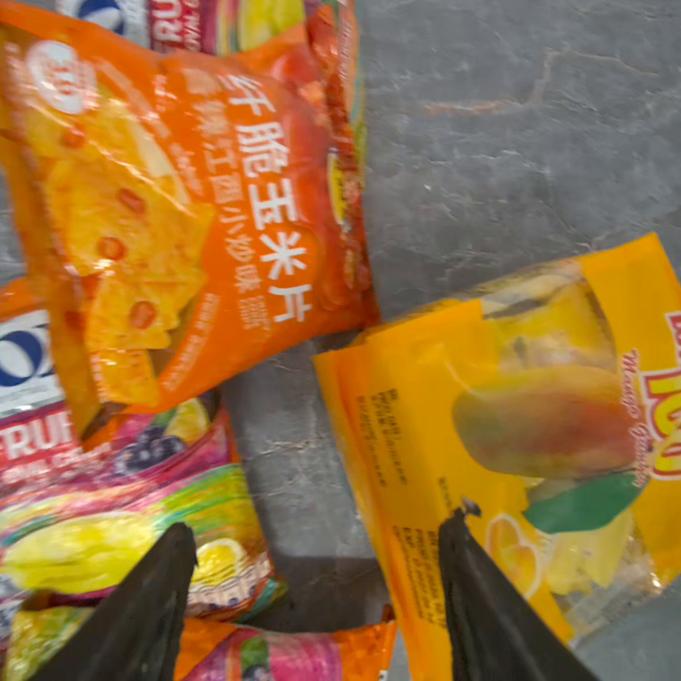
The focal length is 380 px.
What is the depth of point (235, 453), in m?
0.167
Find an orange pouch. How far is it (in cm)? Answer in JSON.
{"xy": [194, 251], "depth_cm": 13.9}
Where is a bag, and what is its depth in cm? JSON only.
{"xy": [9, 512], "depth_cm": 13.5}
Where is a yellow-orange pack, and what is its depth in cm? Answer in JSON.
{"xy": [535, 405], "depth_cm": 14.7}
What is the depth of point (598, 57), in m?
0.264
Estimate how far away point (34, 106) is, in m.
0.117
